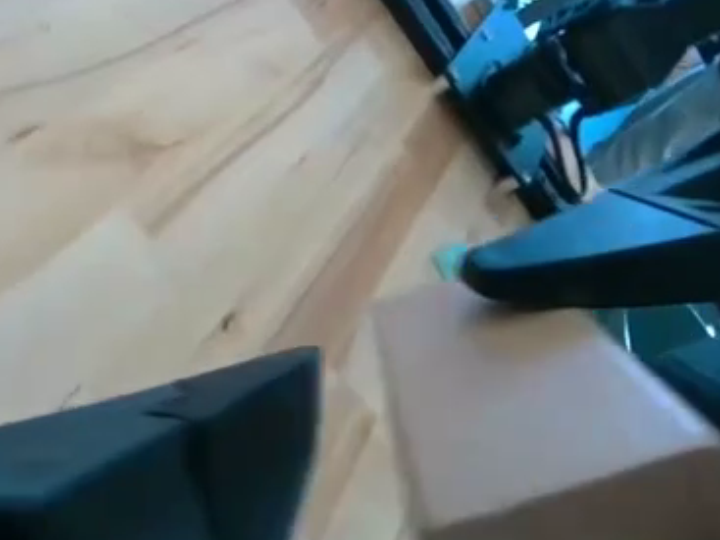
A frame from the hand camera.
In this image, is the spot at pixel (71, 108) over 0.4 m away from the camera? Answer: No.
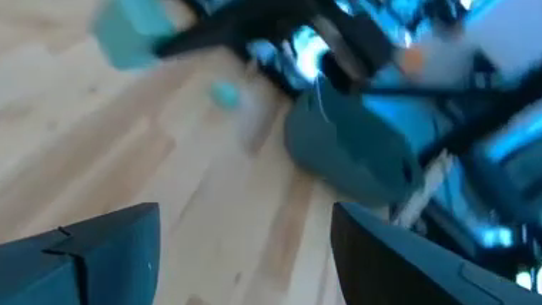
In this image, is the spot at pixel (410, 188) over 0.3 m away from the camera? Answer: Yes.
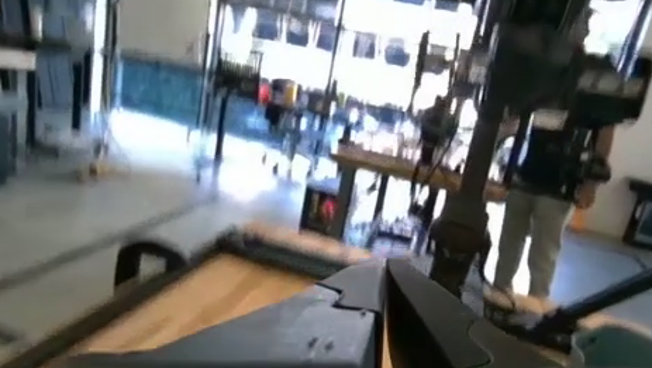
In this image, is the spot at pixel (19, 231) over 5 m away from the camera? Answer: No.
